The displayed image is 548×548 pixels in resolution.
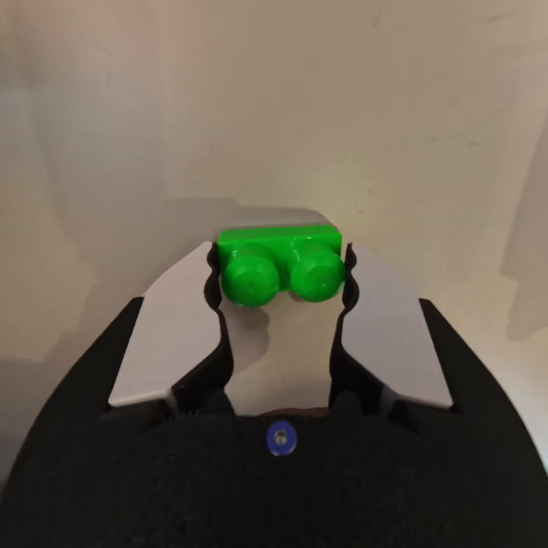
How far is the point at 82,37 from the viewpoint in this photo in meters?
0.10

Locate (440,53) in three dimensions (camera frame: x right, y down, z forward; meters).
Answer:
(0.080, -0.105, 0.112)

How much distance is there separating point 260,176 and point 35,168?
106mm

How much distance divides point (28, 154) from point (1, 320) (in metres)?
0.10

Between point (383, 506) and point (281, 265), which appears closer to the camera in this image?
point (383, 506)

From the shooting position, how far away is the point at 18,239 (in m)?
0.14

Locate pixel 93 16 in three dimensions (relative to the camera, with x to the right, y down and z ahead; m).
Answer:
(-0.071, -0.102, 0.099)

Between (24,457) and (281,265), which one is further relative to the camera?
(281,265)

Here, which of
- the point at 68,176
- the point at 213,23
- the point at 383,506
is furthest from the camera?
the point at 68,176

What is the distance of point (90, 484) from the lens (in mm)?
47

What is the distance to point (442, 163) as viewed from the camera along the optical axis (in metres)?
0.14

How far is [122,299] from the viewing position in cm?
15.9

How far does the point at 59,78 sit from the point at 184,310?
0.12 meters

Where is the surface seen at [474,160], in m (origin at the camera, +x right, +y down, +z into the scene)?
(0.115, -0.065, 0.137)

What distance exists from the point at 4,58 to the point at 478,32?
20.5 cm

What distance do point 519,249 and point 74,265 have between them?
0.28 m

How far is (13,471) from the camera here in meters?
0.05

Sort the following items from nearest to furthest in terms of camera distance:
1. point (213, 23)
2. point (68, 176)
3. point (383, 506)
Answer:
point (383, 506), point (213, 23), point (68, 176)

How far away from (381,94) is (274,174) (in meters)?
0.07

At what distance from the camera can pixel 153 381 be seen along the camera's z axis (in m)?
0.07

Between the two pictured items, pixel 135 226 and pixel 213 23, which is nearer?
pixel 213 23

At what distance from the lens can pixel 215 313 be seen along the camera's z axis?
84 mm

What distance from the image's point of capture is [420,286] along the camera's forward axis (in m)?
0.17
